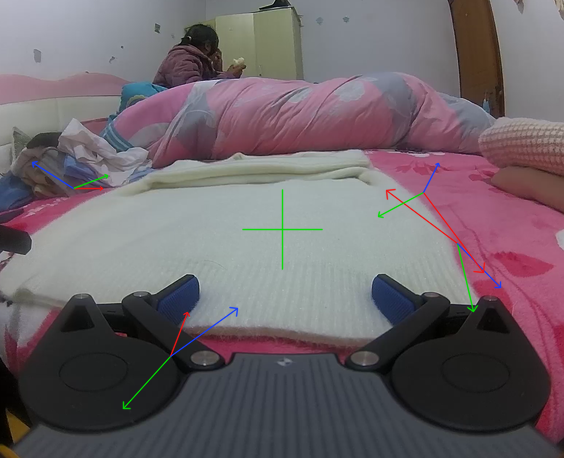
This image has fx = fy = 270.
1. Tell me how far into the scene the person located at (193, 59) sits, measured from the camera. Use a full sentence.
The depth of the person located at (193, 59) is 97.0 cm.
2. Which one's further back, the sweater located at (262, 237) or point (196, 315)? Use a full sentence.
Looking at the sweater located at (262, 237) and point (196, 315), the one further back is the sweater located at (262, 237).
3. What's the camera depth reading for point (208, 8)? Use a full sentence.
From where the picture was taken, point (208, 8) is about 222.6 cm away.
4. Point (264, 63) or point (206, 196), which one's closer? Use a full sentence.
Checking point (206, 196) against point (264, 63), the one with less depth is point (206, 196).
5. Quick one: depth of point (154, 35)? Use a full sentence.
Point (154, 35) sits 164.7 cm from the camera.
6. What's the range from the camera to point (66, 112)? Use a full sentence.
Looking through the camera, point (66, 112) is about 100.5 cm away.
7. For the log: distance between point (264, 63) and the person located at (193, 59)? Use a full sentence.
Measured point to point, point (264, 63) and the person located at (193, 59) are 129.3 cm apart.
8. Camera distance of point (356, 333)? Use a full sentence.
Relative to the camera, point (356, 333) sits at a depth of 10.9 cm.
